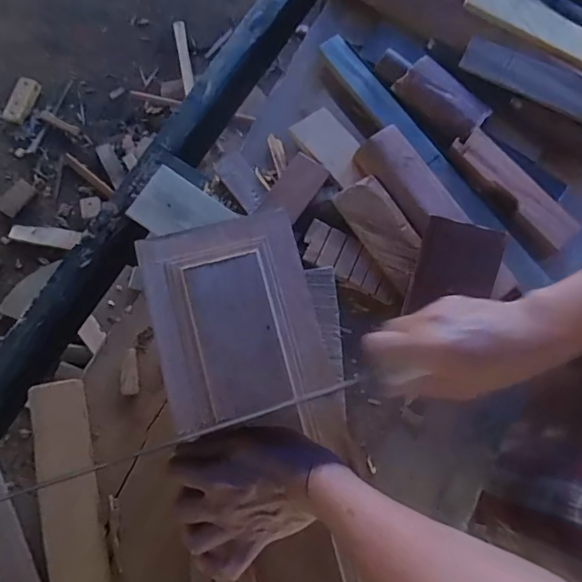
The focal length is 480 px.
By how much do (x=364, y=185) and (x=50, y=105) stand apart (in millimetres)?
1151

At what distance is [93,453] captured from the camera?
0.483 meters

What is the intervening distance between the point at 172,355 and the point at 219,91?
1.138ft

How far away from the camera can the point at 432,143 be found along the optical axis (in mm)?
536

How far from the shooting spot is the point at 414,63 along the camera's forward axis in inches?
21.50

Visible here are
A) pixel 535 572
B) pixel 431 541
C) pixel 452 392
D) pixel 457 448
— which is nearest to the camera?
pixel 535 572

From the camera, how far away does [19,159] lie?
127.2cm

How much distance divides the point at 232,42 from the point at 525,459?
0.679 m

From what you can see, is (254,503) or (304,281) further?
(304,281)

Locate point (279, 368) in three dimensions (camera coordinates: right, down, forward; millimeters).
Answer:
(-10, 66, 411)

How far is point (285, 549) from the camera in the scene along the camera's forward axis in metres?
0.383

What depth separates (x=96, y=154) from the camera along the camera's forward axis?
4.200 feet

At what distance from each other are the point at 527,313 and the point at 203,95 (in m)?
0.448

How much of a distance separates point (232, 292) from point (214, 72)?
12.68 inches

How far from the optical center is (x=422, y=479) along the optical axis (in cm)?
48.7

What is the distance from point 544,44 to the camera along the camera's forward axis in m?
0.538

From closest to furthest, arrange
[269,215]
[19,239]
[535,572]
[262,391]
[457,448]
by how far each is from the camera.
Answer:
[535,572] → [262,391] → [269,215] → [457,448] → [19,239]

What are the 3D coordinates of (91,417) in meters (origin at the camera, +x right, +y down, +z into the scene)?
(-0.202, 0.129, 0.484)

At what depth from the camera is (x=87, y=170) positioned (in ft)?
4.135

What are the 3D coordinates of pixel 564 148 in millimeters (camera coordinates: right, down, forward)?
(316, -165, 547)

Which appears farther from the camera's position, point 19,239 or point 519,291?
point 19,239

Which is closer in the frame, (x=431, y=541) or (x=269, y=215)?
(x=431, y=541)

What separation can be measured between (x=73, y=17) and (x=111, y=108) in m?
0.308
